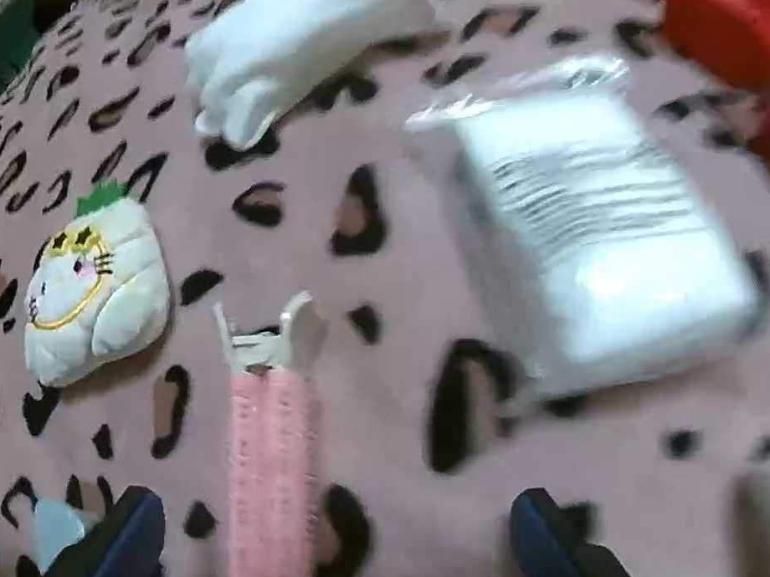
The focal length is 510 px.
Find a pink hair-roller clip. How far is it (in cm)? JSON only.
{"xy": [269, 508], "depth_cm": 13.7}
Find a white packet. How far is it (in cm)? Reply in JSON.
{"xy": [605, 238], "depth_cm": 11.2}
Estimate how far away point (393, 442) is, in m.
0.147
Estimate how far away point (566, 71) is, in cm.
16.7
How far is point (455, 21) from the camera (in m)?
0.199
